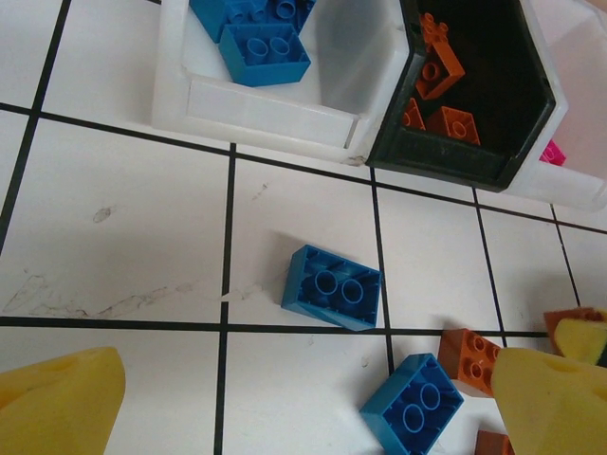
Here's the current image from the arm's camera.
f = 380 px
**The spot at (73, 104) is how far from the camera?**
Roughly 7.6 inches.

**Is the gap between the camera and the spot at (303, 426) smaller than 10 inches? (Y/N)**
Y.

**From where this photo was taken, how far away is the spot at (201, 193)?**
Roughly 8.1 inches.

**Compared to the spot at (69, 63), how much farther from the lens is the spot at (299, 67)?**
Roughly 1.6 inches.

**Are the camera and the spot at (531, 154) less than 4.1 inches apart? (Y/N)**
N.

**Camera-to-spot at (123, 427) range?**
Roughly 6.2 inches.

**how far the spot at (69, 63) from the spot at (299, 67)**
Roughly 5.1 inches.

